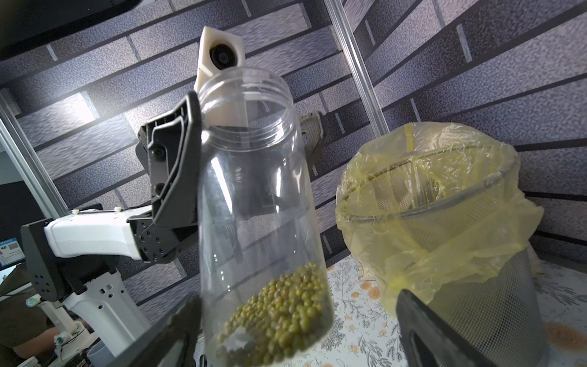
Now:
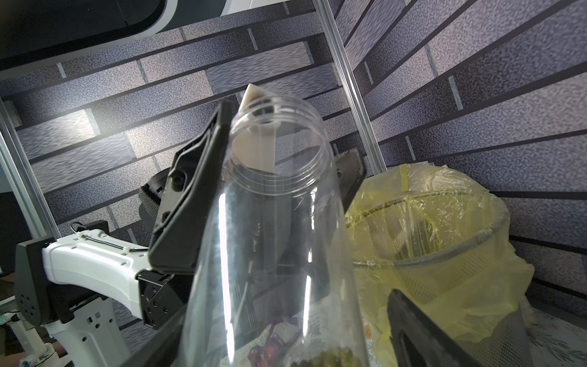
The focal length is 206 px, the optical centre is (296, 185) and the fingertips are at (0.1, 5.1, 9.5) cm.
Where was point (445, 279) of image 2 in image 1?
[452, 226]
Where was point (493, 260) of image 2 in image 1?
[502, 204]
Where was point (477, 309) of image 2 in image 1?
[484, 251]
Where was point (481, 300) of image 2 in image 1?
[488, 242]
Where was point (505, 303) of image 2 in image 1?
[512, 244]
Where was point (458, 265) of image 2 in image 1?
[465, 211]
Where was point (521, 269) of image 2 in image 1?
[529, 211]
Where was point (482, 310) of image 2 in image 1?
[489, 251]
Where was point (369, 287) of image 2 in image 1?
[376, 241]
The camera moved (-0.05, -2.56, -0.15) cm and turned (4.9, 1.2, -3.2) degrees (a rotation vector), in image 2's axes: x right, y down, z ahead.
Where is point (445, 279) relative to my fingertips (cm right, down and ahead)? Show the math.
In image 1: (452, 226)
Lens distortion: small, but non-square pixels can throw off triangulation
Estimated depth ≈ 21.9 cm
Right of the camera ≈ 16.0 cm
Down from the camera ≈ 9.4 cm
From the fingertips = (right, down, depth) - fingertips = (16.0, 9.4, 21.9) - (0.1, 5.1, 9.5) = (15.9, 4.3, 12.4) cm
Between the fingers? no
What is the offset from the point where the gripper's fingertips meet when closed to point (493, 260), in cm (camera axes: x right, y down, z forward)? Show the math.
In image 1: (502, 204)
Lens distortion: small, but non-square pixels can throw off triangulation
Estimated depth ≈ 21.6 cm
Right of the camera ≈ 20.8 cm
Down from the camera ≈ 7.4 cm
From the fingertips = (right, down, depth) - fingertips = (20.8, 7.4, 21.6) - (0.1, 5.1, 9.5) = (20.7, 2.3, 12.1) cm
Between the fingers? no
